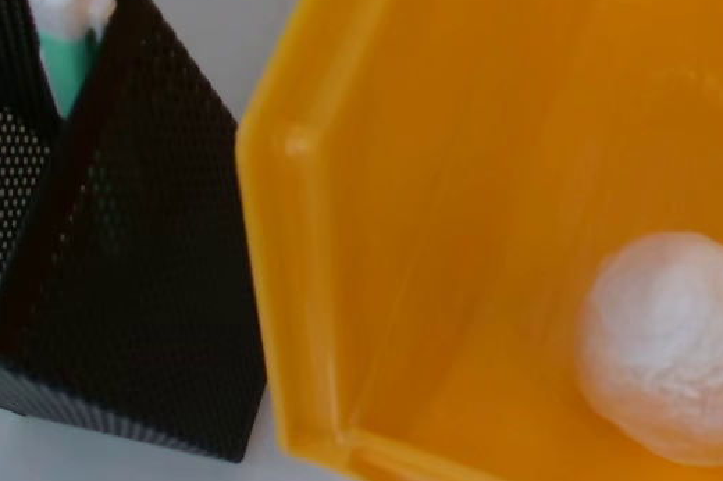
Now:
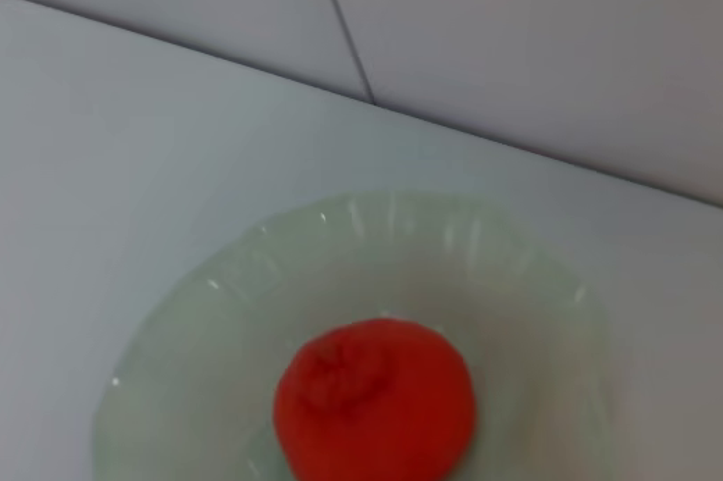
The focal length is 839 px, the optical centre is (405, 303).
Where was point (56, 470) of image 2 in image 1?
out of view
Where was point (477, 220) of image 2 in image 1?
out of view
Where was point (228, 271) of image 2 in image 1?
out of view
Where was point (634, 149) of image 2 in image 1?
out of view
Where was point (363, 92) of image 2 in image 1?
out of view
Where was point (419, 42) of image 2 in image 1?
out of view
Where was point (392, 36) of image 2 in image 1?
out of view
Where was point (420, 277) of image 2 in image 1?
out of view
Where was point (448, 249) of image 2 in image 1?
out of view
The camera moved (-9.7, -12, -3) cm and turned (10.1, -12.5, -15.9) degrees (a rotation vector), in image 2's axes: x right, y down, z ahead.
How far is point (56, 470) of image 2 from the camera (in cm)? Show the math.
Match in image 1: out of view, so can't triangulate
Depth ≈ 41.8 cm
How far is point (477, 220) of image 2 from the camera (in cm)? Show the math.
Match in image 1: out of view, so can't triangulate
Depth ≈ 41.7 cm
